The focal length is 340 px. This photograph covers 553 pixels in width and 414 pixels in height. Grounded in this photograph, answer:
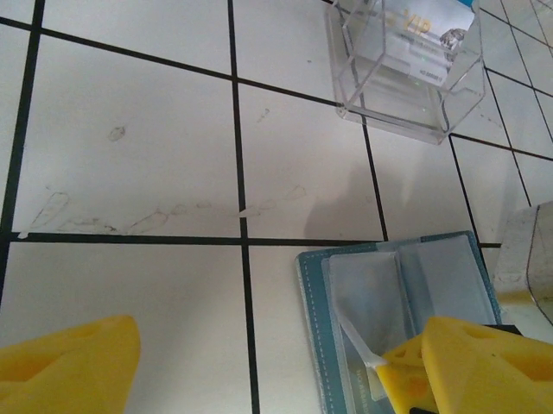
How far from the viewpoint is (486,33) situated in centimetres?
40.2

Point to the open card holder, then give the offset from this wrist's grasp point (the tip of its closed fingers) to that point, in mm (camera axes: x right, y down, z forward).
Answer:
(397, 293), offset (71, 16, 106)

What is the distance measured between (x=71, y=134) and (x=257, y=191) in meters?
0.093

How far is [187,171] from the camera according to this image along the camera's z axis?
0.173 meters

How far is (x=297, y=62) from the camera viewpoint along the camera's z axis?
235 millimetres

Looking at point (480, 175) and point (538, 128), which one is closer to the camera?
point (480, 175)

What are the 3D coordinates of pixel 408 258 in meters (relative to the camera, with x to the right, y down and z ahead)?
(0.084, 0.031, 0.214)

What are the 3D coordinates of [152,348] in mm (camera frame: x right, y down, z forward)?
(-51, 58, 141)

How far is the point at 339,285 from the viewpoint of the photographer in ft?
0.607

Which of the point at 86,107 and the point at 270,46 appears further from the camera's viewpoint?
the point at 270,46

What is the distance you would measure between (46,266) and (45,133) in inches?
2.29

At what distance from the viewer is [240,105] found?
201 millimetres

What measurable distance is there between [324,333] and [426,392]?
52 mm

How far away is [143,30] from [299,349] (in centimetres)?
18.9

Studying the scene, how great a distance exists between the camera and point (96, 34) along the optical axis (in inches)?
6.78

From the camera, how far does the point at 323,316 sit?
7.02 inches

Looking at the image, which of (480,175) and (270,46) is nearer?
(270,46)

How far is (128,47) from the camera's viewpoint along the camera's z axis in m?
0.179
